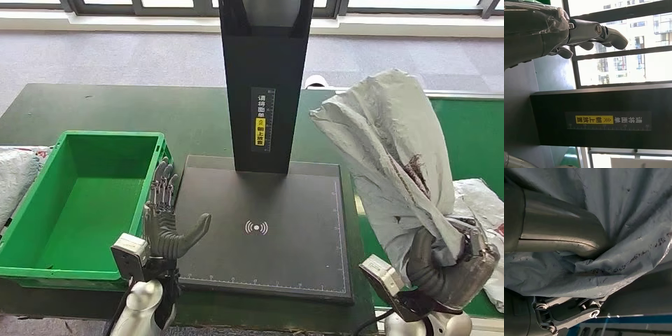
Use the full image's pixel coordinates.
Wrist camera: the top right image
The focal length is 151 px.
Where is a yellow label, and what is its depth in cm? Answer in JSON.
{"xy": [609, 119], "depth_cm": 36.0}
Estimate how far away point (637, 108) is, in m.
0.339
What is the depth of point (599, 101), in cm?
35.6
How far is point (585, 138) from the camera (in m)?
0.386
